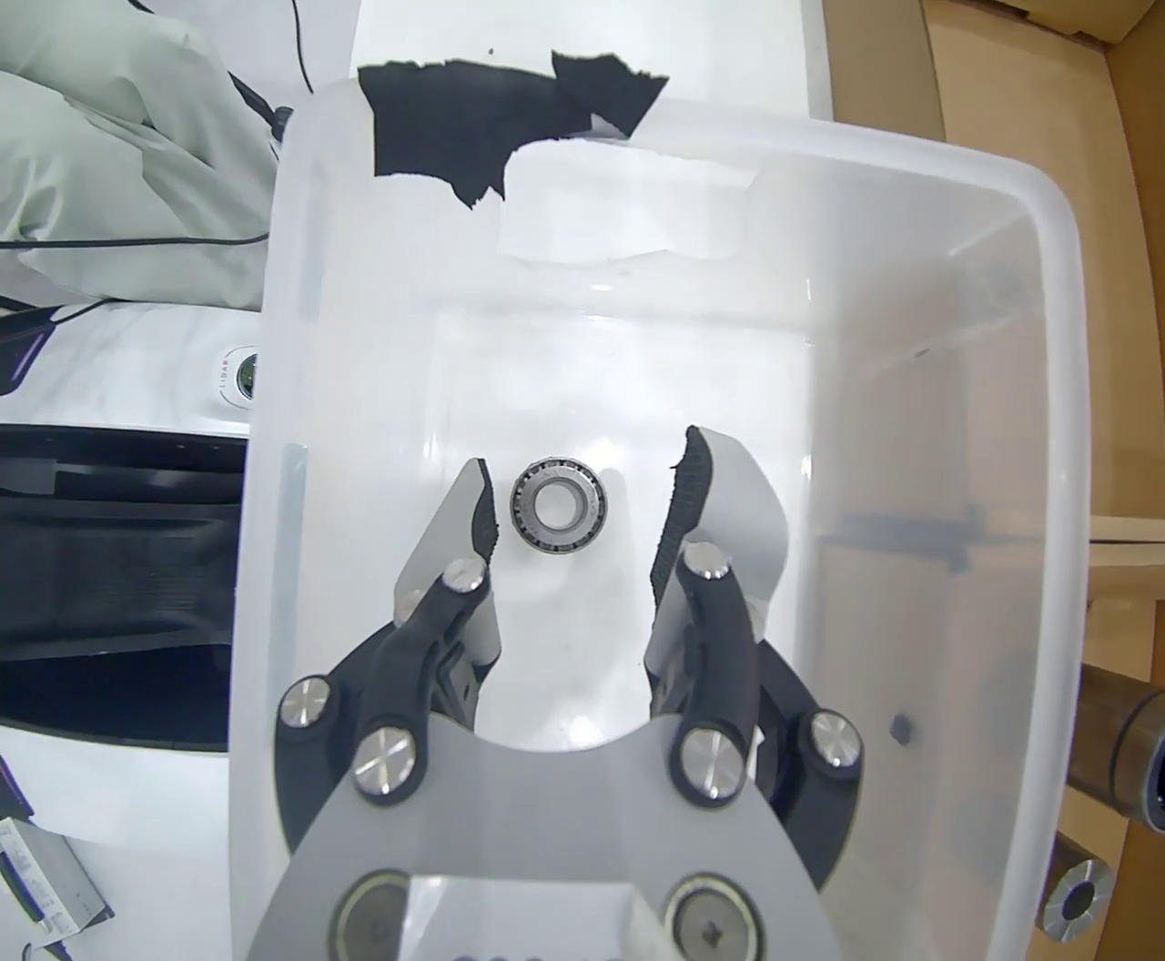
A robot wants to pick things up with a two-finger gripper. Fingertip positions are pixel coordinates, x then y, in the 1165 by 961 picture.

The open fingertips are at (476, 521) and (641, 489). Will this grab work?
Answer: No

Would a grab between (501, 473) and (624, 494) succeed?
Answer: Yes

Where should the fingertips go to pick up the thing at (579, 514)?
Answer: [[492, 503], [624, 509]]

